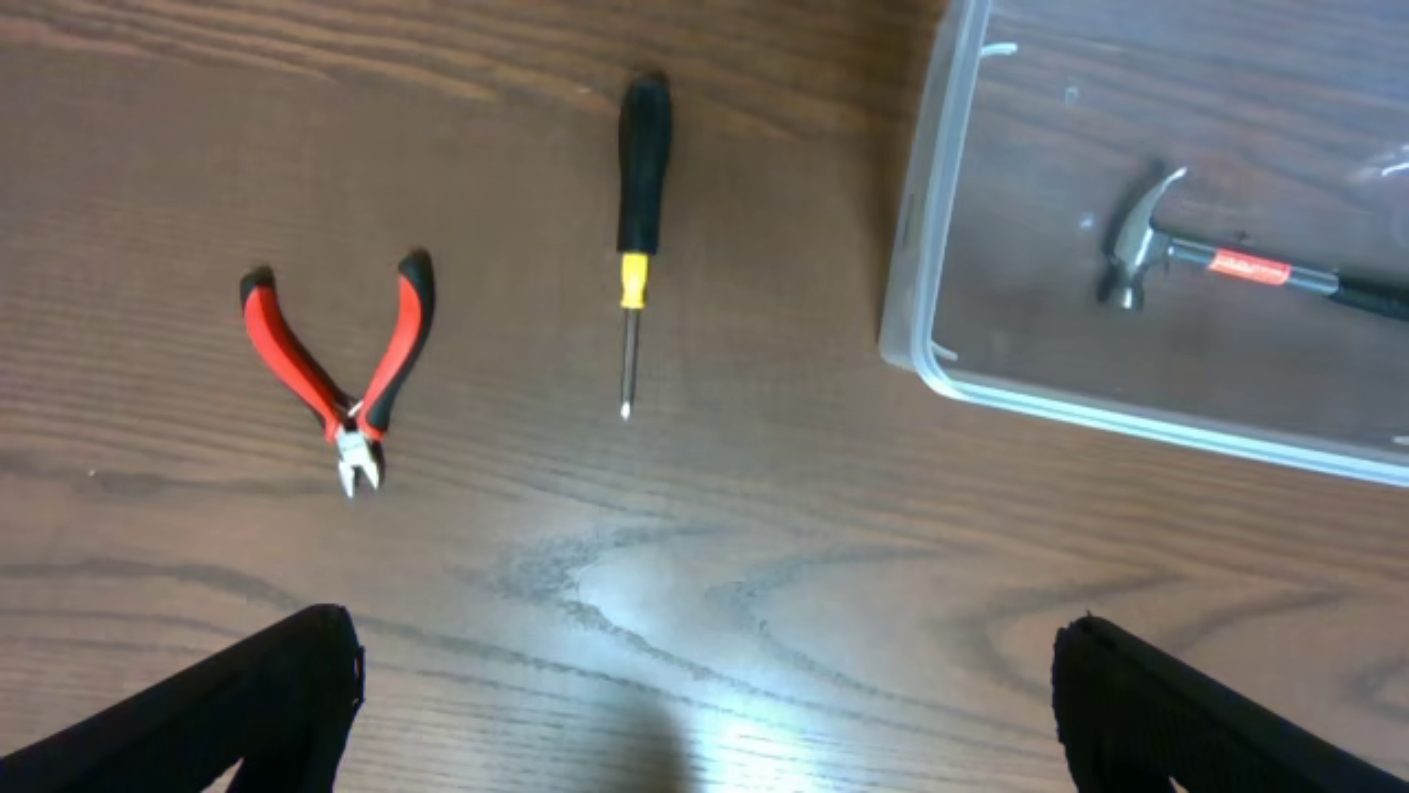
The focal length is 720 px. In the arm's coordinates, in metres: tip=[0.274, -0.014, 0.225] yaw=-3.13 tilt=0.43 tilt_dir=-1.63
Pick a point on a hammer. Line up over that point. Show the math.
Hammer: at (1141, 245)
Where the gripper would land: (691, 458)
Error right in the image ≈ 0.207 m
Error up in the image ≈ 0.101 m
Image right, in the arm's axes = (cos(yaw), sin(yaw)) = (cos(-3.13), sin(-3.13)) = (-1.000, -0.012)
Image up, in the arm's axes = (-sin(yaw), cos(yaw)) = (0.012, -1.000)
Move = error right × image right + error up × image up = 0.207 × (-1.000, -0.012) + 0.101 × (0.012, -1.000) = (-0.206, -0.103) m
Target = tip + move = (0.274, -0.014) + (-0.206, -0.103) = (0.068, -0.117) m
Distance to move = √((-0.206)² + (-0.103)²) = 0.230 m
Lined up to begin with (within 0.02 m)? 0.230 ≥ 0.02, so no
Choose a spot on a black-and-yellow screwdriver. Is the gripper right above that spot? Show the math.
Black-and-yellow screwdriver: at (643, 131)
Where the gripper would land: (691, 458)
Error right in the image ≈ -0.023 m
Error up in the image ≈ 0.146 m
Image right, in the arm's axes = (cos(yaw), sin(yaw)) = (cos(-3.13), sin(-3.13)) = (-1.000, -0.012)
Image up, in the arm's axes = (-sin(yaw), cos(yaw)) = (0.012, -1.000)
Move = error right × image right + error up × image up = -0.023 × (-1.000, -0.012) + 0.146 × (0.012, -1.000) = (0.025, -0.146) m
Target = tip + move = (0.274, -0.014) + (0.025, -0.146) = (0.299, -0.160) m
Distance to move = √(0.025² + (-0.146)²) = 0.148 m
Lined up (within 0.02 m)? 0.148 ≥ 0.02, so no
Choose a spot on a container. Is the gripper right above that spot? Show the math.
Container: at (1093, 95)
Where the gripper would land: (691, 458)
Error right in the image ≈ 0.183 m
Error up in the image ≈ 0.169 m
Image right, in the arm's axes = (cos(yaw), sin(yaw)) = (cos(-3.13), sin(-3.13)) = (-1.000, -0.012)
Image up, in the arm's axes = (-sin(yaw), cos(yaw)) = (0.012, -1.000)
Move = error right × image right + error up × image up = 0.183 × (-1.000, -0.012) + 0.169 × (0.012, -1.000) = (-0.181, -0.171) m
Target = tip + move = (0.274, -0.014) + (-0.181, -0.171) = (0.093, -0.185) m
Distance to move = √((-0.181)² + (-0.171)²) = 0.249 m
Lined up (within 0.02 m)? 0.249 ≥ 0.02, so no
